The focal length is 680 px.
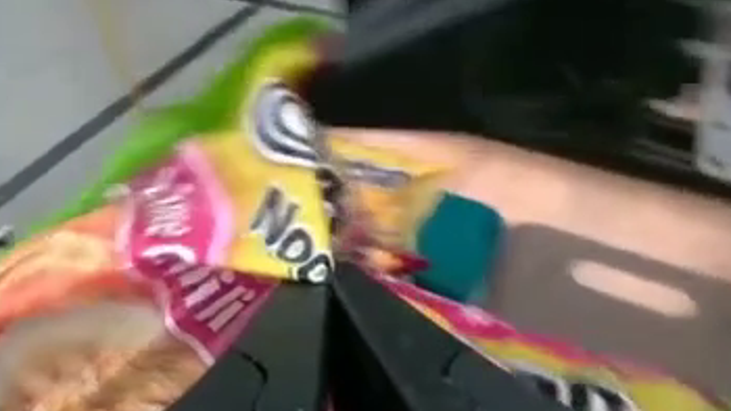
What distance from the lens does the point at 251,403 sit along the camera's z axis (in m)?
0.062

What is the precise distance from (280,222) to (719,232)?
0.474m

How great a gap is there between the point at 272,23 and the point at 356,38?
246.6 centimetres

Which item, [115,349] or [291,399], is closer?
[291,399]

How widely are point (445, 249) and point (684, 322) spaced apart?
0.122 m

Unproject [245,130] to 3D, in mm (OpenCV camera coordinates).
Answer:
(-21, -13, 113)

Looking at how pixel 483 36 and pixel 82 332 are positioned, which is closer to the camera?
pixel 82 332

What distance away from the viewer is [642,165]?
0.541m

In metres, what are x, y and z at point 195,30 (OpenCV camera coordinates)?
(-0.656, -0.676, 2.509)

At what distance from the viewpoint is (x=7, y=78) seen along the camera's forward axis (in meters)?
2.189

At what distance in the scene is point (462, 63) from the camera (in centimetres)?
15.4

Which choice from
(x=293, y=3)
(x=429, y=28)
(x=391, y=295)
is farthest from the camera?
(x=293, y=3)

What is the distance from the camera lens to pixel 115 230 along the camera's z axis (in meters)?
0.108

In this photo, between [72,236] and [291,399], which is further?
[72,236]

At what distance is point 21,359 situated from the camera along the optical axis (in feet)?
0.355

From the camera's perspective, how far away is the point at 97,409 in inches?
4.18

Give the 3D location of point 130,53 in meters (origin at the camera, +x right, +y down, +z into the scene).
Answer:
(-0.862, -0.559, 2.358)

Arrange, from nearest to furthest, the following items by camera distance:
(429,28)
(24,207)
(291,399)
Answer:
1. (291,399)
2. (429,28)
3. (24,207)

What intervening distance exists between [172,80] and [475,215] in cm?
201.7

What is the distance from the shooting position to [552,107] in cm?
16.9

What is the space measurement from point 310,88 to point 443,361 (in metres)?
0.082

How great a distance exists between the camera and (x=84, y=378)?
4.18 inches
